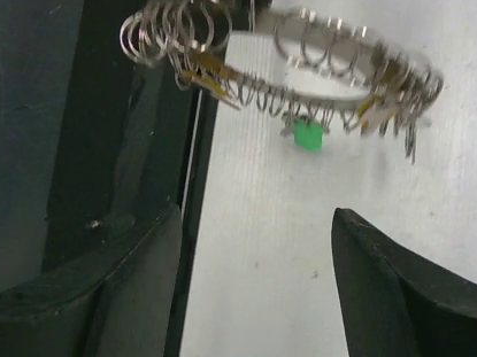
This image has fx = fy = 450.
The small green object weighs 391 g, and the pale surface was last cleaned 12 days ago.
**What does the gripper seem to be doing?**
It seems to be reaching toward a small green object on a pale surface.

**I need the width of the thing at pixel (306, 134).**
24mm.

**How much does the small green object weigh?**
391 g

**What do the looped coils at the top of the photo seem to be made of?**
Metal wire

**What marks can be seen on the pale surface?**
It has a scattering of small dark specks and smudges.

